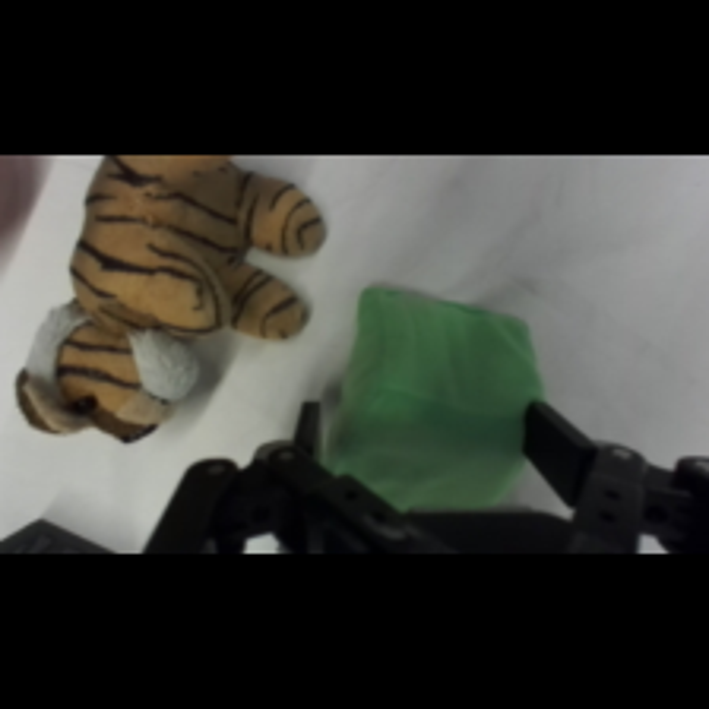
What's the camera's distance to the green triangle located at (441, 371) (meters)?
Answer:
0.141 meters
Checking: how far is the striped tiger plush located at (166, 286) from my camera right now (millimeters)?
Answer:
122 millimeters
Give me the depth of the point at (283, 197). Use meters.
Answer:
0.163 meters
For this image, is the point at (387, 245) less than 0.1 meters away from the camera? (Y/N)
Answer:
N
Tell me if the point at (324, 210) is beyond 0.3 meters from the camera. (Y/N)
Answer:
N
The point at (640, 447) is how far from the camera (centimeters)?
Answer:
18.6 centimeters
